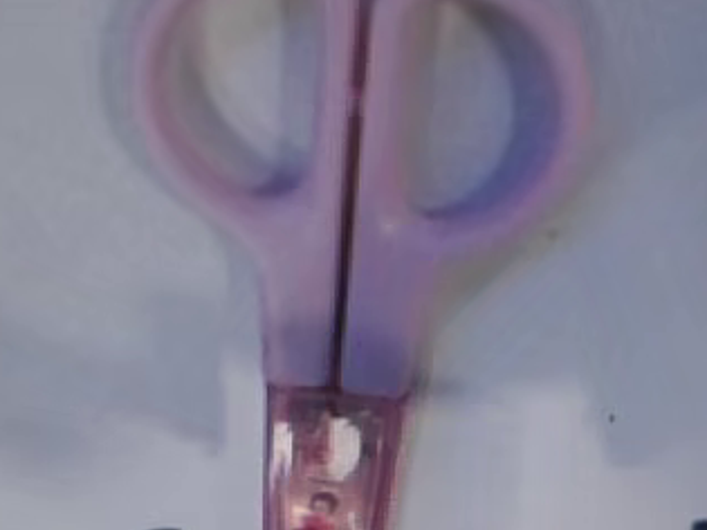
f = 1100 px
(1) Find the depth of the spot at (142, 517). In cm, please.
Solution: 16.2 centimetres.
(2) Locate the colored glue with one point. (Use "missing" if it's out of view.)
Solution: missing
